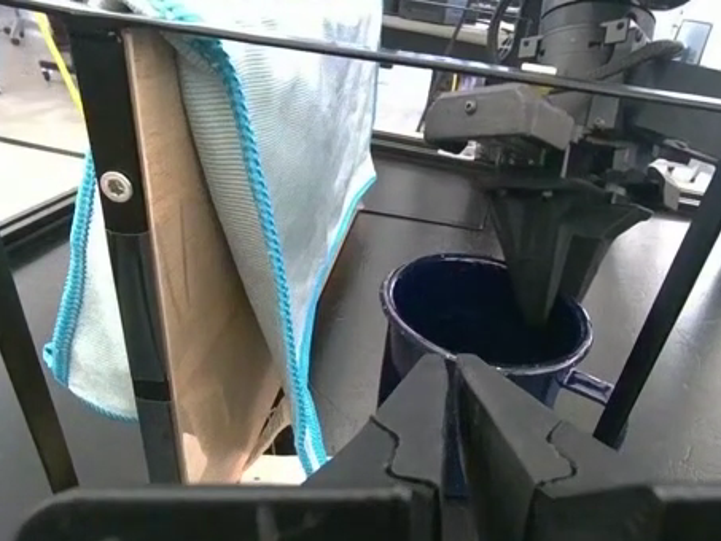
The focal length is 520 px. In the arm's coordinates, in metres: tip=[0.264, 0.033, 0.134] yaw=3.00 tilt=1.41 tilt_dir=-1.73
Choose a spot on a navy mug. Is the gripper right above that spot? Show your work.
Navy mug: at (449, 301)
Going straight down, the gripper lands: below the image
Error right in the image ≈ 0.026 m
Error up in the image ≈ 0.168 m
Image right, in the arm's axes = (cos(yaw), sin(yaw)) = (cos(3.00), sin(3.00)) = (-0.990, 0.141)
Image up, in the arm's axes = (-sin(yaw), cos(yaw)) = (-0.141, -0.990)
Move = error right · image right + error up · image up = 0.026 · (-0.990, 0.141) + 0.168 · (-0.141, -0.990) = (-0.049, -0.163) m
Target = tip + move = (0.264, 0.033) + (-0.049, -0.163) = (0.215, -0.130) m
Length of the move = √((-0.049)² + (-0.163)²) = 0.170 m
Lined up (within 0.02 m)? 0.170 ≥ 0.02, so no
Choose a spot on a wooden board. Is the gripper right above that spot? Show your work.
Wooden board: at (222, 373)
Going straight down, the gripper lands: below the image
Error right in the image ≈ -0.070 m
Error up in the image ≈ 0.065 m
Image right, in the arm's axes = (cos(yaw), sin(yaw)) = (cos(3.00), sin(3.00)) = (-0.990, 0.141)
Image up, in the arm's axes = (-sin(yaw), cos(yaw)) = (-0.141, -0.990)
Move = error right · image right + error up · image up = -0.070 · (-0.990, 0.141) + 0.065 · (-0.141, -0.990) = (0.060, -0.074) m
Target = tip + move = (0.264, 0.033) + (0.060, -0.074) = (0.324, -0.041) m
Length of the move = √(0.060² + (-0.074)²) = 0.095 m
Lined up (within 0.02 m)? 0.095 ≥ 0.02, so no
